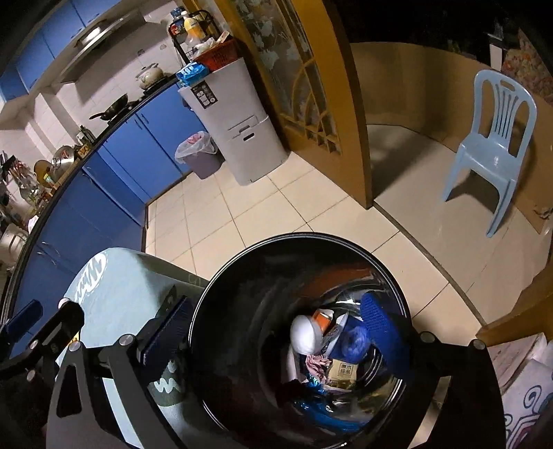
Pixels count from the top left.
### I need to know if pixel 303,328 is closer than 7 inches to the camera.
No.

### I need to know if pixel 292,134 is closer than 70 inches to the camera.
Yes.

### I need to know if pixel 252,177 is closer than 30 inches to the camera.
No.

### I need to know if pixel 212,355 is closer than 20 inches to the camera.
Yes.

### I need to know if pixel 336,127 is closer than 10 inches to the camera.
No.

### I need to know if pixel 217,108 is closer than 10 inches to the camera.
No.

